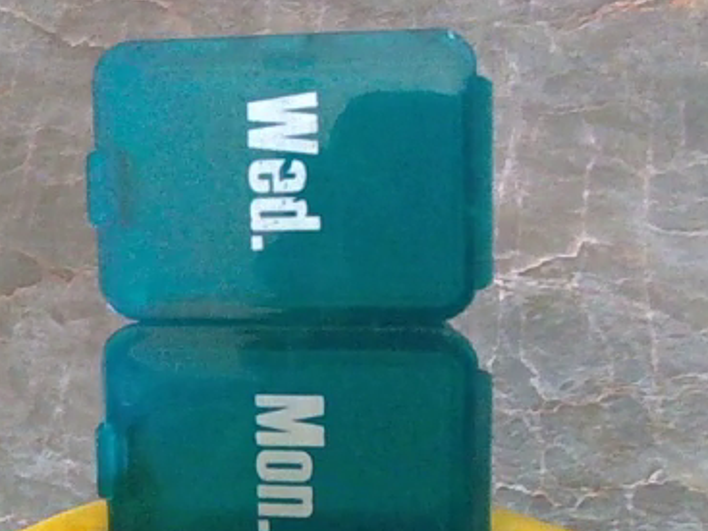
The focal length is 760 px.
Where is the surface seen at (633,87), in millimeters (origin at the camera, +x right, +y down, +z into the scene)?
(72, -46, 198)

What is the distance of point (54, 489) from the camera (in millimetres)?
236

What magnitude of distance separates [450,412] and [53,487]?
20.1 cm

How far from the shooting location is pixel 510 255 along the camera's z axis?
202 millimetres

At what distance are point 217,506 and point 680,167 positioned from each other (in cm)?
15.7

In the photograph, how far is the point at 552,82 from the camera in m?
0.205

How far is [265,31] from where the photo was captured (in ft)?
0.779

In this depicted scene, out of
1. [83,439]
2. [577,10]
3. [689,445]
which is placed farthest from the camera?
[83,439]

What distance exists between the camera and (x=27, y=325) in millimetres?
250

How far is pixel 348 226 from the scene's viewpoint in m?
0.073

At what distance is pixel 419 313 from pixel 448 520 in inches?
0.83

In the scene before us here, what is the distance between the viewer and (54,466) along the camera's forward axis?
9.35 inches

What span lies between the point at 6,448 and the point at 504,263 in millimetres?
172

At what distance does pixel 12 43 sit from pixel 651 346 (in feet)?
0.786

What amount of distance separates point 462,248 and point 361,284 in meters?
0.010

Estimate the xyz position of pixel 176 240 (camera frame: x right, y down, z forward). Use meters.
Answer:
(-0.018, -0.003, 0.075)

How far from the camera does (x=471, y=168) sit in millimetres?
73

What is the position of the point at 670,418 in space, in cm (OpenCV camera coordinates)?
(7.5, 3.6, 18.4)

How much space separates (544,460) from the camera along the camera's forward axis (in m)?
0.191

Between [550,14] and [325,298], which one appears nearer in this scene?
[325,298]

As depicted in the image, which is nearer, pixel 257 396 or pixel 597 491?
pixel 257 396

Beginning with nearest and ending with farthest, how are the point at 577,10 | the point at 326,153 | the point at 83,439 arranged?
the point at 326,153
the point at 577,10
the point at 83,439

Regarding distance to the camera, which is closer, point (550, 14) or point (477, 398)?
point (477, 398)
